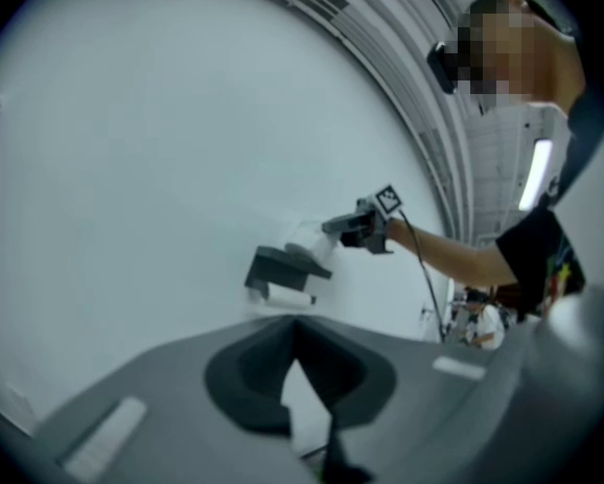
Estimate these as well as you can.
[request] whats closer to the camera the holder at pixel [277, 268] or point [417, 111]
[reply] Going with the holder at pixel [277, 268].
